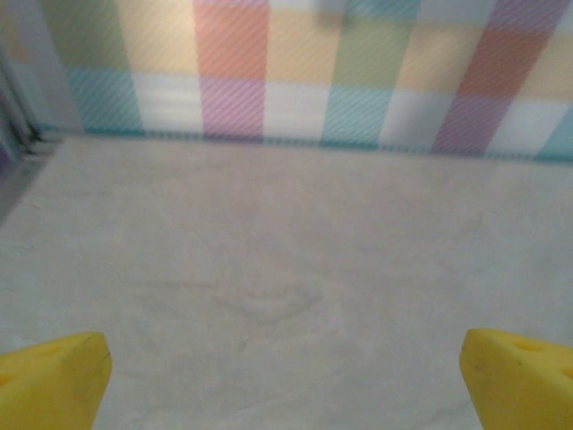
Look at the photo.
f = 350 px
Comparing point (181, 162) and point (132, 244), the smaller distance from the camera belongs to point (132, 244).
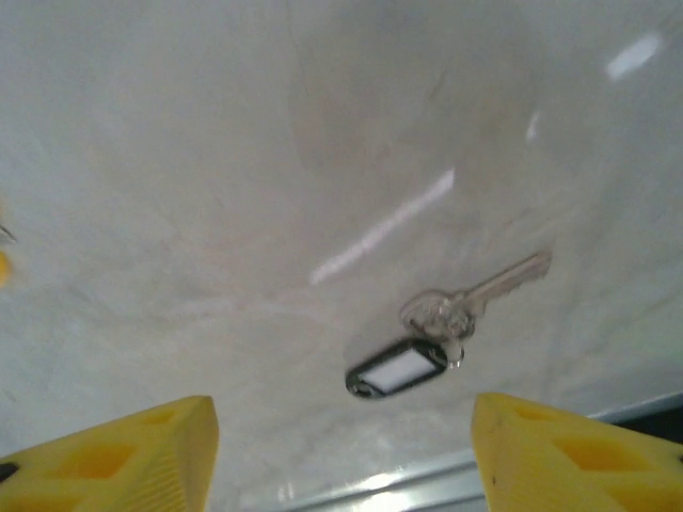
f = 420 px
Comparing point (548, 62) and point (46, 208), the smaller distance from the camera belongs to point (548, 62).
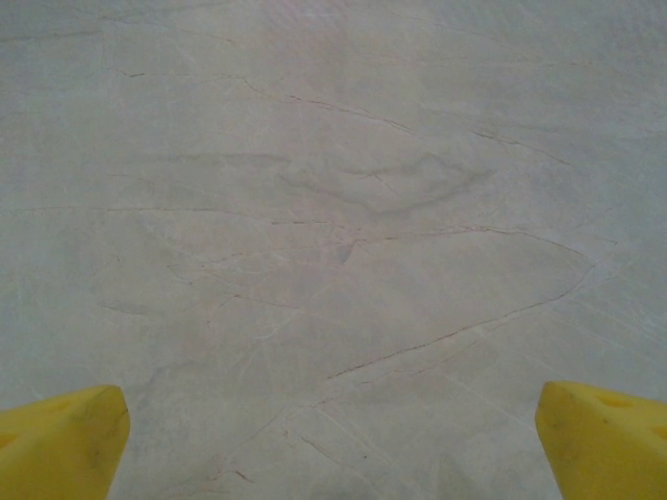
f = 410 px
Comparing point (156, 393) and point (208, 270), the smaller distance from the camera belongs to point (156, 393).
